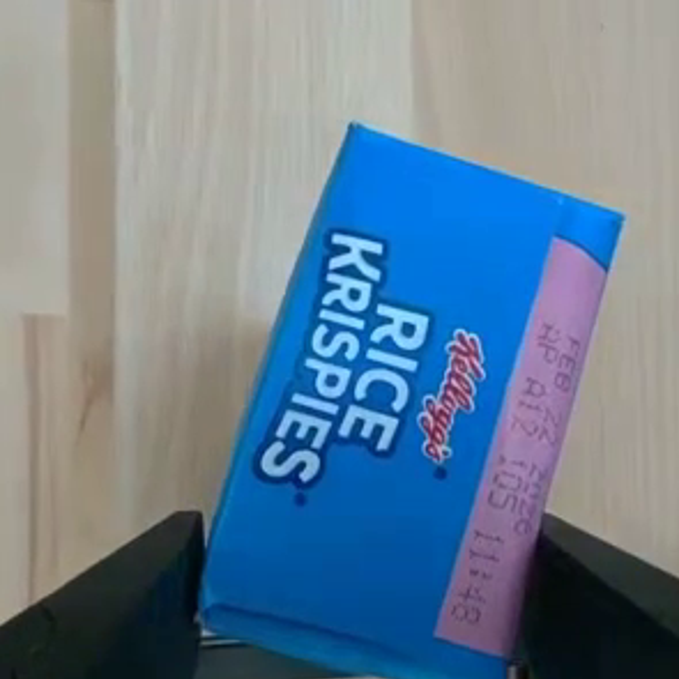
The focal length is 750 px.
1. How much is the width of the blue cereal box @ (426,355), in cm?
3.9
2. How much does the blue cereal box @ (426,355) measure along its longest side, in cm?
6.7
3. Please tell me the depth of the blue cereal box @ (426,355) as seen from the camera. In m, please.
0.095
